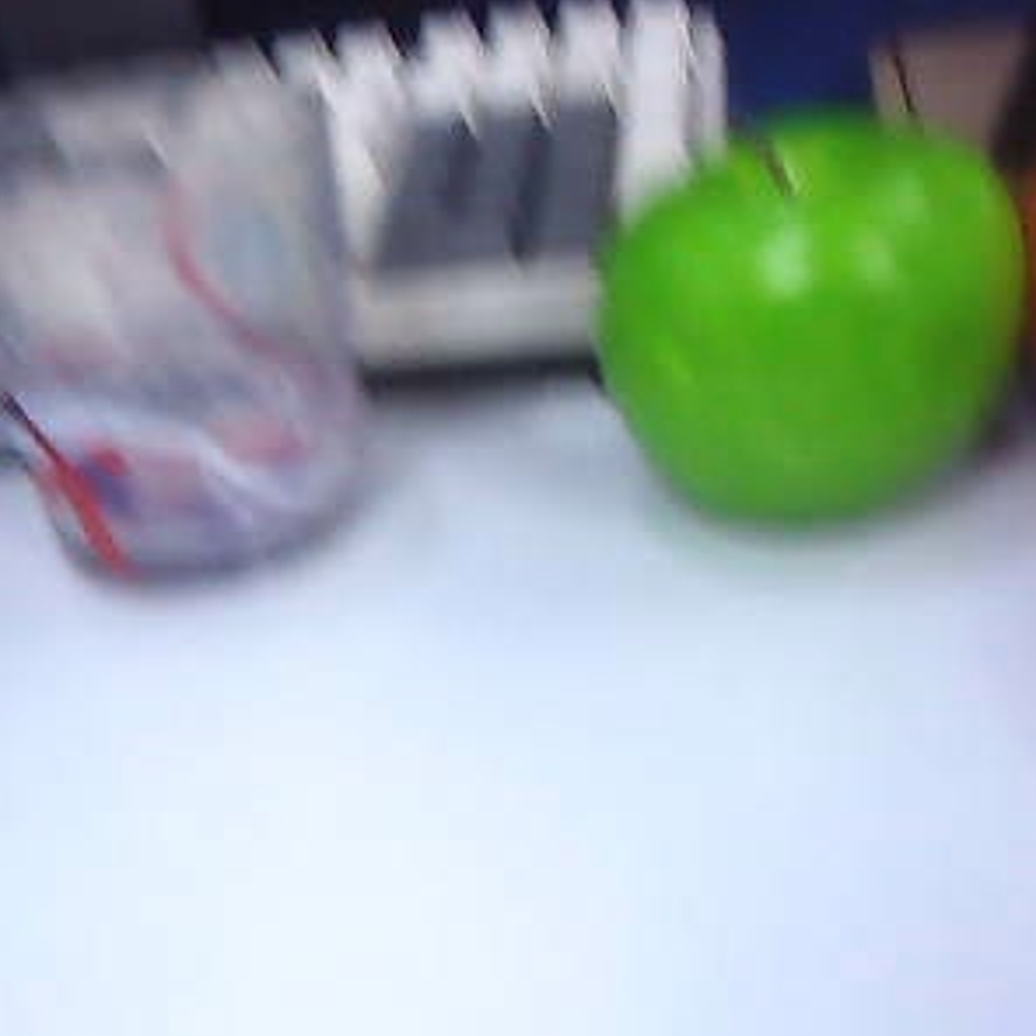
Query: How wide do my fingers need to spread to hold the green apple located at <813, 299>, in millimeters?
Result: It measures about 75 mm.
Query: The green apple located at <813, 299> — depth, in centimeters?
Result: Maybe 27.7 cm.
